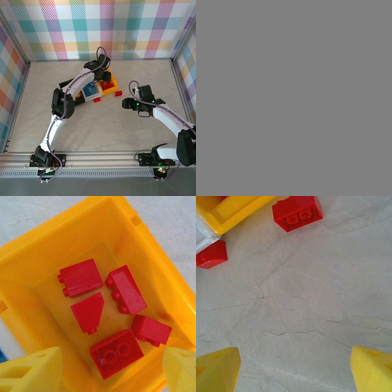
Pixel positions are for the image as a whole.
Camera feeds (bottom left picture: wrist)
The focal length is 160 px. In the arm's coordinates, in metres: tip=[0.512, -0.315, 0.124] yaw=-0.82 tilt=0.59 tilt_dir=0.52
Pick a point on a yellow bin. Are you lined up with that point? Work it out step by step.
Yellow bin: at (28, 273)
Spot straight below the gripper: (100, 334)
Offset right in the image ≈ -0.067 m
Offset up in the image ≈ 0.060 m
Image right, in the arm's axes = (cos(yaw), sin(yaw)) = (cos(-0.82), sin(-0.82)) = (0.682, -0.731)
Image up, in the arm's axes = (-sin(yaw), cos(yaw)) = (0.731, 0.682)
Move = offset right × image right + offset up × image up = -0.067 × (0.682, -0.731) + 0.060 × (0.731, 0.682) = (-0.002, 0.090) m
New position = tip + move = (0.512, -0.315) + (-0.002, 0.090) = (0.510, -0.225) m
Distance to move = √((-0.002)² + 0.090²) = 0.090 m
Lined up (within 0.02 m)? 0.090 ≥ 0.02, so no
